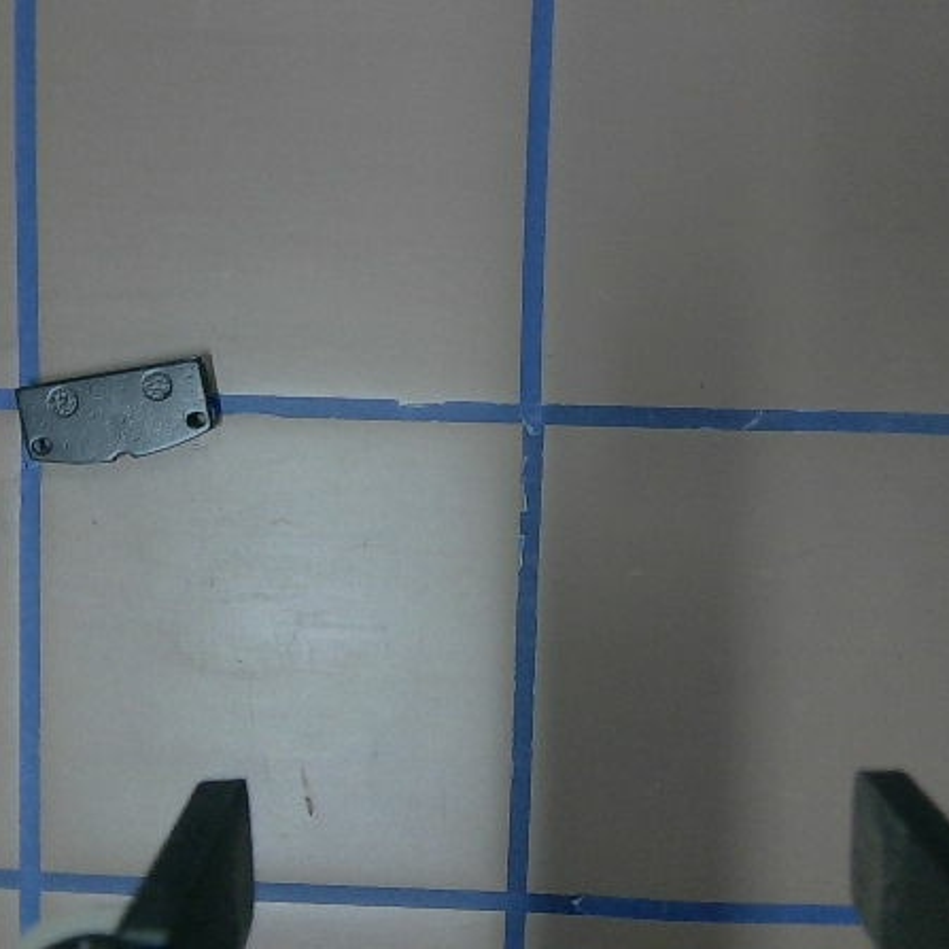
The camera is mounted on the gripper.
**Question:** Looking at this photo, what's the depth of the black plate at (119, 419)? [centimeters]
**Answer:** 45.9 centimeters

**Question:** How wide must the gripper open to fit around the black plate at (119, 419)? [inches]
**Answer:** 1.6 inches

